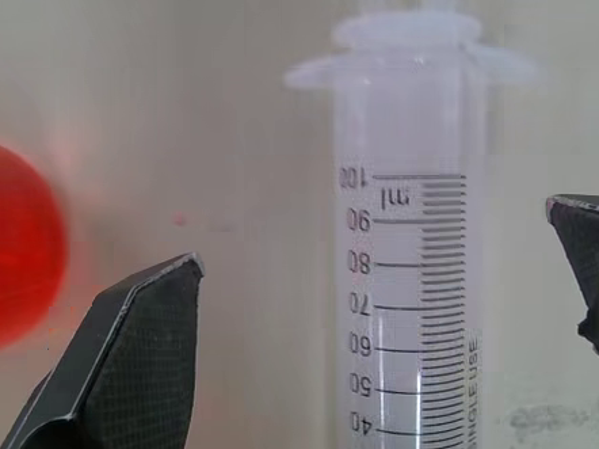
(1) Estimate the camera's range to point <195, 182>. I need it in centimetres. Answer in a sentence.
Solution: Point <195, 182> appears at a camera distance of 13.7 cm.
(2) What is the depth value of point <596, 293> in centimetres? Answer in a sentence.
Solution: Measured from the camera, point <596, 293> is 8.4 cm away.
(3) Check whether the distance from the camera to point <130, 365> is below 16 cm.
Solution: yes
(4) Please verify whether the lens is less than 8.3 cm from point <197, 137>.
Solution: no
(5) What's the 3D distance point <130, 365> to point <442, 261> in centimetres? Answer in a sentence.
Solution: Point <442, 261> lies at a distance from point <130, 365> of about 6.9 cm.
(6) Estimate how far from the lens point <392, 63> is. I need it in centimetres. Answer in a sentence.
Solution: In camera coordinates, point <392, 63> has a depth of 11.7 cm.
